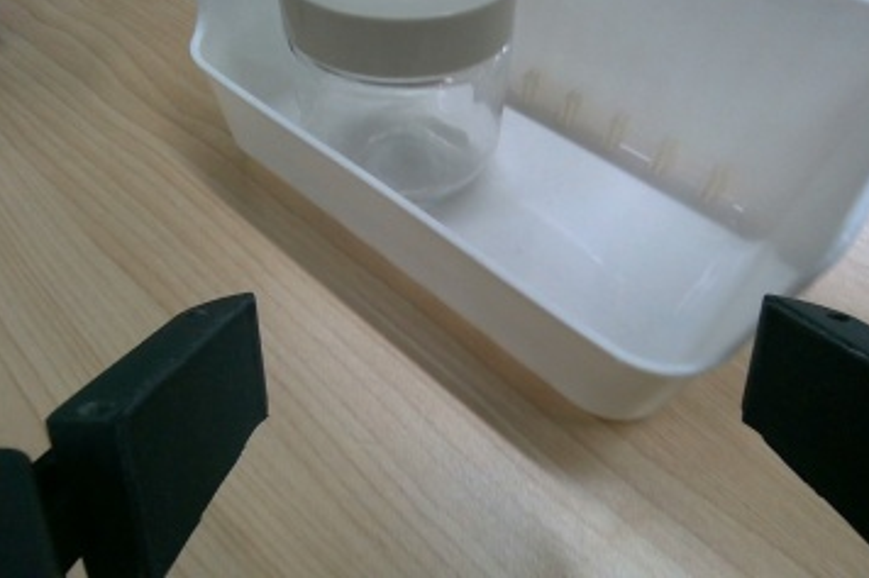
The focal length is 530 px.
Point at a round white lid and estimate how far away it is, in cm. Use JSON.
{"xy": [372, 35], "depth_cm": 15.0}
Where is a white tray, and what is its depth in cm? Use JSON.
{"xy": [716, 113], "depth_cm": 21.3}
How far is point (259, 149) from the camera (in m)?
0.212
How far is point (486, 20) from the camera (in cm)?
15.7
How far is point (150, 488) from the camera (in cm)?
6.2
